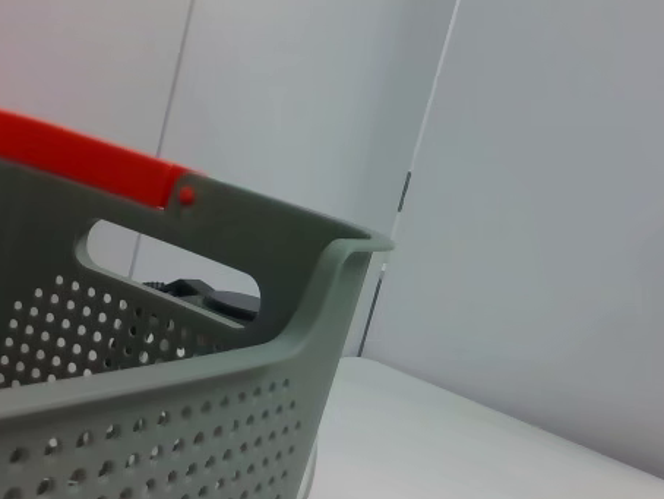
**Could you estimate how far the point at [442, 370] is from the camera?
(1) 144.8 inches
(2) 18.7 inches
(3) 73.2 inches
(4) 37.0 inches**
4

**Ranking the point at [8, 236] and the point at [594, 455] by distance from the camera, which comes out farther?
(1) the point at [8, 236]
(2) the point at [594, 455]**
2

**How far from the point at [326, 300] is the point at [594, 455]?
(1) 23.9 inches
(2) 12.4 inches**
1

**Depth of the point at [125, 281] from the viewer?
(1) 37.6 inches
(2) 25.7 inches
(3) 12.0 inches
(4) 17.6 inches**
4

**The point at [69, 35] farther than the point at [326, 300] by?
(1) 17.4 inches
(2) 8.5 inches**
2

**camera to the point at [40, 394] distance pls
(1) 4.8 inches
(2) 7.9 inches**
2

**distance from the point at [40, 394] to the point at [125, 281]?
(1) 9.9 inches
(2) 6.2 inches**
1

